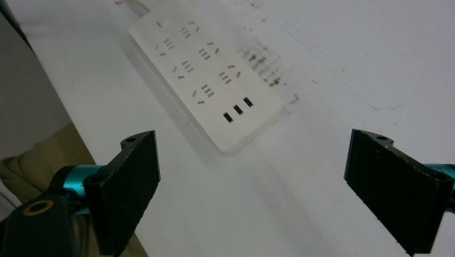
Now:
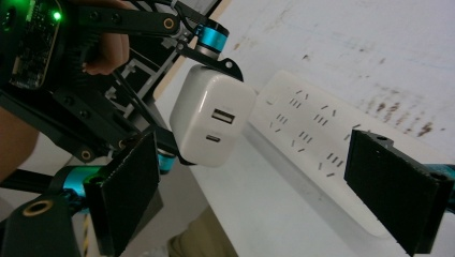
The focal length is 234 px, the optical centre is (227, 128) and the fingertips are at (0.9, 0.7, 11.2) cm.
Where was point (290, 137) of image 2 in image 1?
[173, 63]
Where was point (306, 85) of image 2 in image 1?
[199, 18]
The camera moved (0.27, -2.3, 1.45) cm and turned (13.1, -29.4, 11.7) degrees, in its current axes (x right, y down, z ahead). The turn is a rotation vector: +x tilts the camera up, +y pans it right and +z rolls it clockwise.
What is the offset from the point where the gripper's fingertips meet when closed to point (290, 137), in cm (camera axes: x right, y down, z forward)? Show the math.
Same point in image 1: (173, 63)
Lens distortion: small
Without the rotation = (173, 63) rotated by (-13.1, 29.4, -11.7) degrees = (289, 118)
Parallax in y = 118 - 137 = -19 px
Pixels from centre = 118 - 128 = -10 px
Depth = (focal length * move down - pixels from centre * move ahead) / parallax = (234 * (-2.3) - (-10) * 1.45) / (-19) = (-538.2 - (-14.5)) / (-19) = -523.7 / (-19) = 27.6 cm
Right of the camera = (x - centre x) * depth / focal length = (290 - 227) * 27.6 / 234 = 7.4 cm
Down from the camera = (y - centre y) * depth / focal length = (137 - 128) * 27.6 / 234 = 1.1 cm
Offset = (right, down, depth) - fingertips = (7.4, 1.1, 27.6) - (0.9, 0.7, 11.2) = (6.5, 0.4, 16.4) cm
Would closing now pinch that exact spot? no
